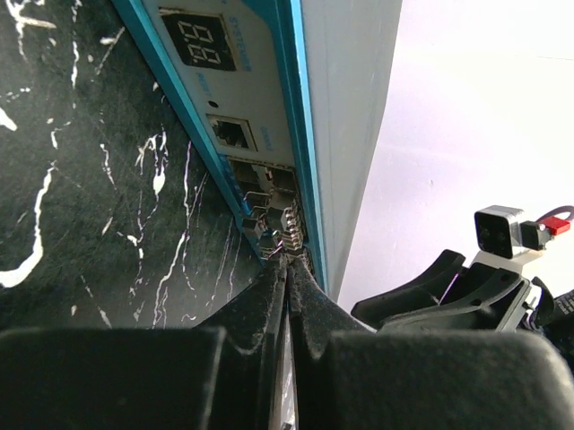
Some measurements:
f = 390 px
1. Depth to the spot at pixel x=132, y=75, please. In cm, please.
9.7 centimeters
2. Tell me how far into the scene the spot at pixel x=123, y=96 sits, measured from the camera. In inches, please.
3.8 inches
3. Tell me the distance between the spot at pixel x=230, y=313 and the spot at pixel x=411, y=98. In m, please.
0.791 meters
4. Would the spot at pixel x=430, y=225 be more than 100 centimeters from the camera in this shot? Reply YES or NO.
NO
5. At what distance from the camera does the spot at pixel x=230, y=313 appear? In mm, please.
90 millimeters
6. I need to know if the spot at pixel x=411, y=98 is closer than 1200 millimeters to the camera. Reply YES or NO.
YES
